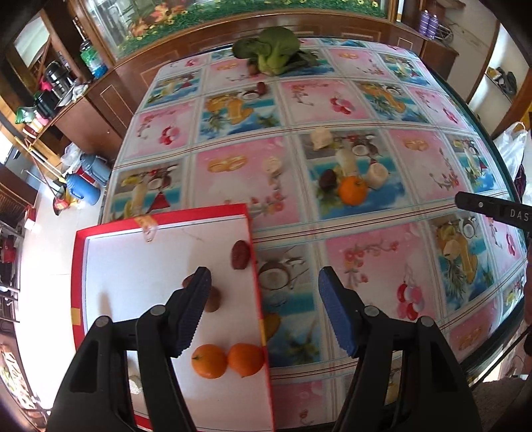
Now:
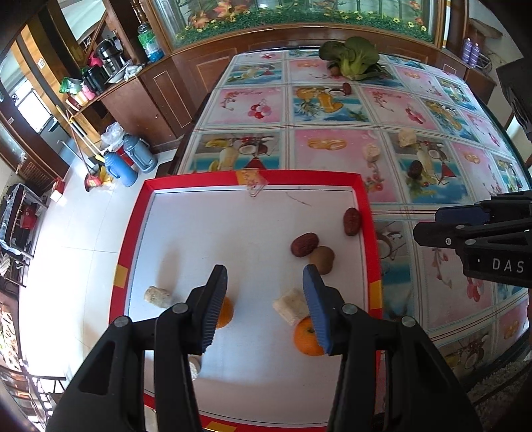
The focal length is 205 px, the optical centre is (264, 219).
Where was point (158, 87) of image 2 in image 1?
[106, 102]
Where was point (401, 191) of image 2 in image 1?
[307, 208]
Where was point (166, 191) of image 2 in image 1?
[94, 237]
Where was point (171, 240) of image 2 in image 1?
[103, 282]
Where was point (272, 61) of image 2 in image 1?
[193, 69]
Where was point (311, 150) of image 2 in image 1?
[211, 175]
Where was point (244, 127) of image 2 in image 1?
[153, 158]
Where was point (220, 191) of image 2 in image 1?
[131, 233]
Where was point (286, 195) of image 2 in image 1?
[182, 231]
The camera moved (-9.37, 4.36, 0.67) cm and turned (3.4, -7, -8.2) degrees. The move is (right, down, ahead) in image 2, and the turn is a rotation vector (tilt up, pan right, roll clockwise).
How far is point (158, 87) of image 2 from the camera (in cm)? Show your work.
Match in image 1: (106, 102)
Lens distortion: too large to triangulate
Depth by eye ~ 100.3 cm
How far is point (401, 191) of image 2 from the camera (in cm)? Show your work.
Match in image 1: (307, 208)
Lens distortion: too large to triangulate
Depth by eye ~ 21.0 cm
